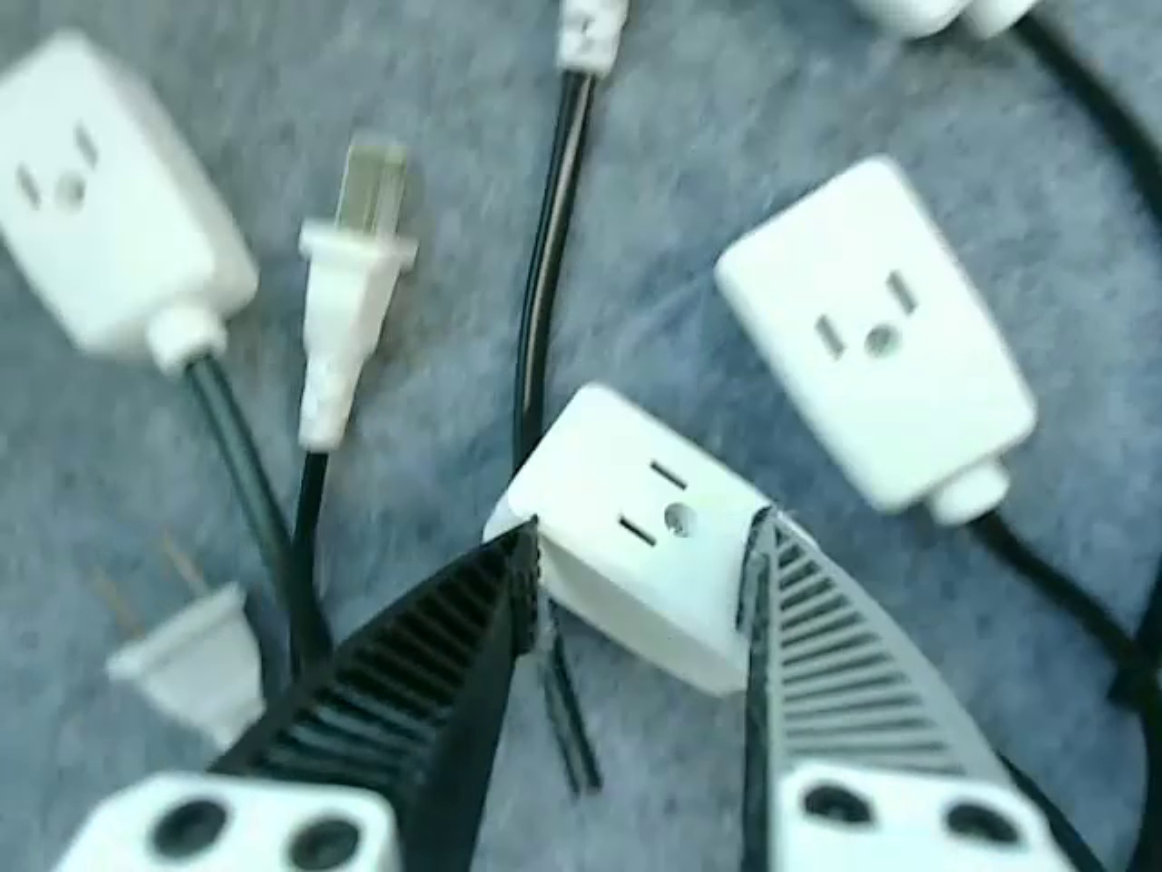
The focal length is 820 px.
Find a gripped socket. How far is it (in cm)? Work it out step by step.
Pixel: (627, 554)
Edges: (598, 628), (714, 459)
Size in pixels = √((714 - 598)² + (628 - 459)²) = 205 px
Physical size ≈ 3.6 cm
Distance from the camera = focal length × physical size / size in pixels = 820 × 3.6 / 205 = 14.4 cm
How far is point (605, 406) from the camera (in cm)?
13.6
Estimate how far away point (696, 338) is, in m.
0.142
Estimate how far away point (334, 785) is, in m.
0.082
